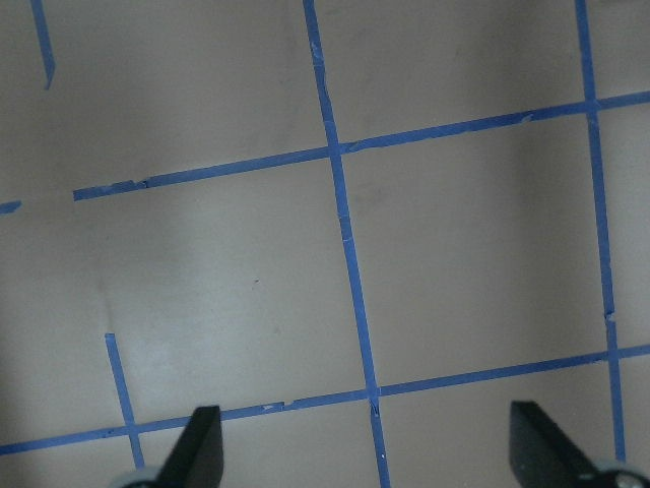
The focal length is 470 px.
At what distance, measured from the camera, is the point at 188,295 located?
0.458m

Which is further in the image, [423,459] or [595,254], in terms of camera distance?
[423,459]

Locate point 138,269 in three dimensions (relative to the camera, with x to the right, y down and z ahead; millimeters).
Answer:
(-182, 25, 455)

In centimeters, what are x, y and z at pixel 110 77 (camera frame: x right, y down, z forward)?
(-19.8, -15.1, 43.0)

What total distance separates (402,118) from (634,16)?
0.223m

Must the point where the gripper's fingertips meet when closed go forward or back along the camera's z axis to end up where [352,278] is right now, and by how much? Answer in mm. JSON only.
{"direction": "forward", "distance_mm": 295}

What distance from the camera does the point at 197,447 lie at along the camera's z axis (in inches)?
4.76

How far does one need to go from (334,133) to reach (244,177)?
93mm

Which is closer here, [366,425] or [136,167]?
[136,167]

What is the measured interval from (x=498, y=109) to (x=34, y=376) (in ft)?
1.702

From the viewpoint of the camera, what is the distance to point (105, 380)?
1.546 ft

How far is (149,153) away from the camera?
439 millimetres

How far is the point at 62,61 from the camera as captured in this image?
0.428m

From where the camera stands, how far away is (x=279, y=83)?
42.9cm

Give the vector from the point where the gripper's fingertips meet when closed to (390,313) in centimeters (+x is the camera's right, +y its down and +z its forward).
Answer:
(5.0, 1.0, 29.9)

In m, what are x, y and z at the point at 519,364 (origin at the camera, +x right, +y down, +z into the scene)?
(0.190, 0.119, 0.466)

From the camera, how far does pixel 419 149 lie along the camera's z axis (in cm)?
43.6

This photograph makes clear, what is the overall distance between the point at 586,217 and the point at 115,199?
1.458 ft

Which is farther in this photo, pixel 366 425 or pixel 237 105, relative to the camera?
pixel 366 425

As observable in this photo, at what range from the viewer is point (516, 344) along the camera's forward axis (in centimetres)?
46.3

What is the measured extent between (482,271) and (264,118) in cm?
25.1

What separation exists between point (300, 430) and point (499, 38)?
41.8 centimetres

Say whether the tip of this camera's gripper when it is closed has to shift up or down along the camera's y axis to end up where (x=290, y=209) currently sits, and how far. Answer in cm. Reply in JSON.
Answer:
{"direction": "up", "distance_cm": 9.0}

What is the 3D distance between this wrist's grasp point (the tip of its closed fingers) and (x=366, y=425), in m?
0.341

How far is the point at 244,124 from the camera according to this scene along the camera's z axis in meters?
0.435
